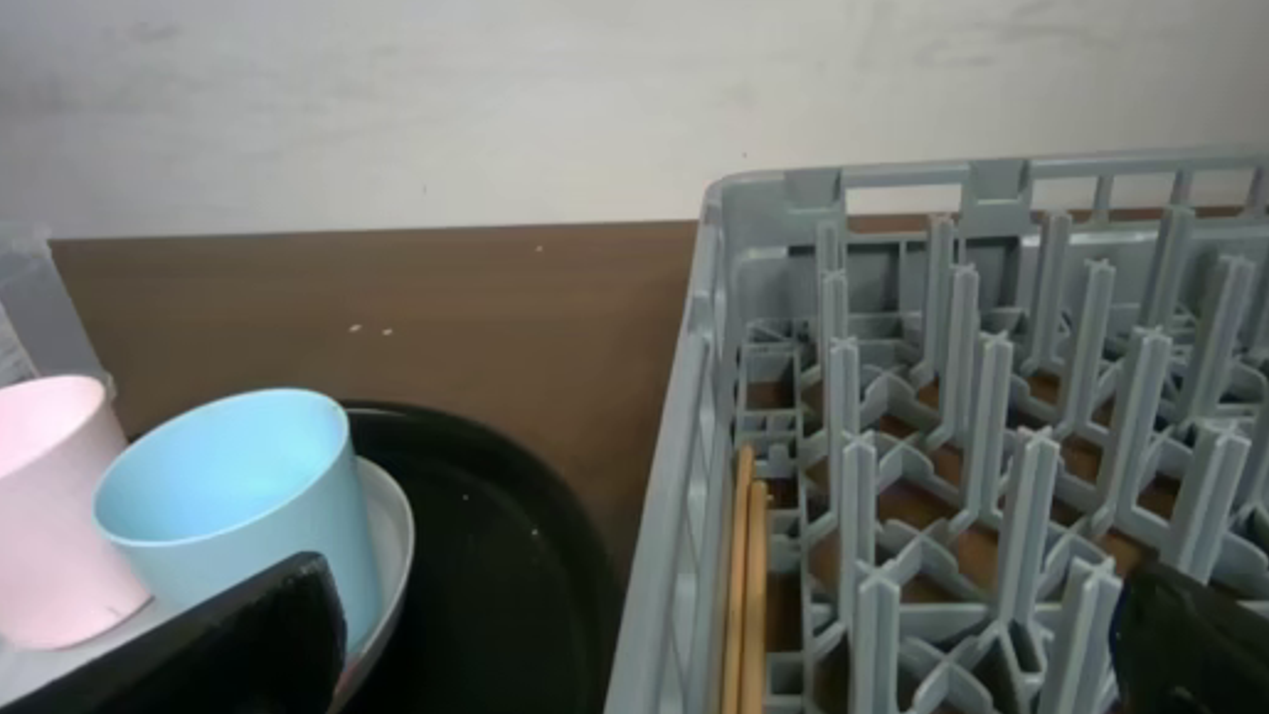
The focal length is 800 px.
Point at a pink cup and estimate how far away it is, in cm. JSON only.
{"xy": [18, 518], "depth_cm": 26.3}
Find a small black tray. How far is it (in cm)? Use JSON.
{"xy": [489, 678], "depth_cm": 28.3}
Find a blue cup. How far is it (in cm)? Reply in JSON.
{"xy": [232, 491], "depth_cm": 28.4}
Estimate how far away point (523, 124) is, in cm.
61.6
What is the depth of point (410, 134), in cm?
63.0
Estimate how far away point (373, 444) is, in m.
0.40
